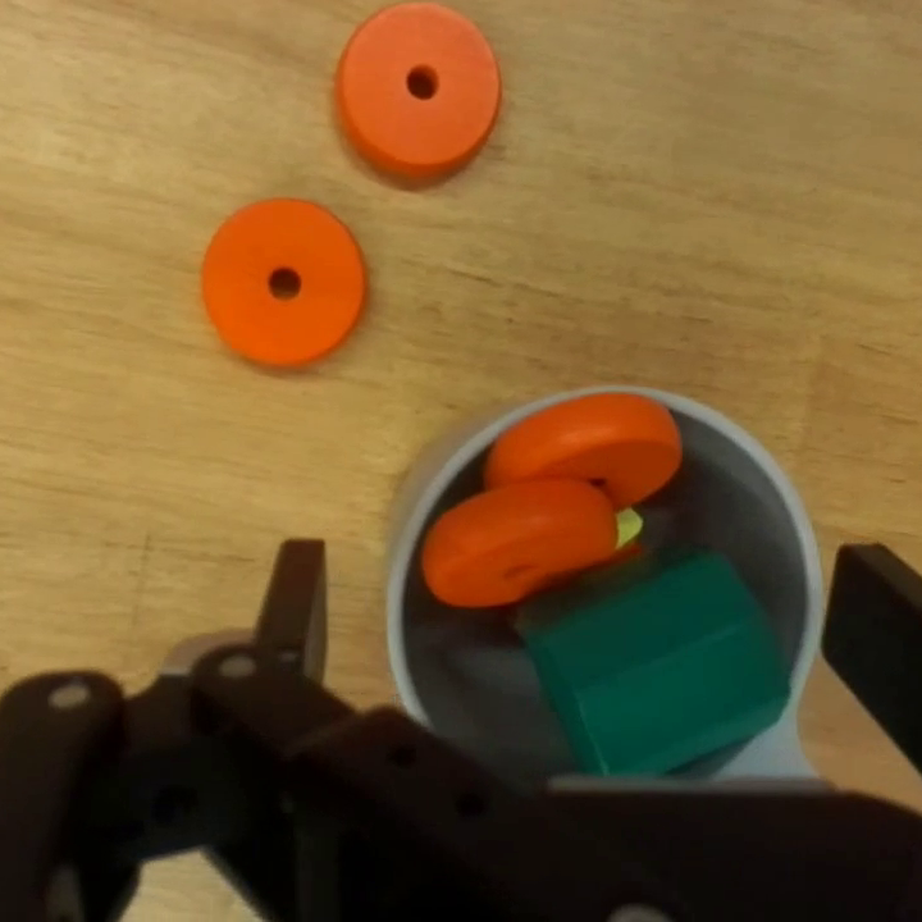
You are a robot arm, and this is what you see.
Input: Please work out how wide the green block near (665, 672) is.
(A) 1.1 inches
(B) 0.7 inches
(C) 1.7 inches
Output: (C) 1.7 inches
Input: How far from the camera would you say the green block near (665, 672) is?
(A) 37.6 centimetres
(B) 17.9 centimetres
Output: (B) 17.9 centimetres
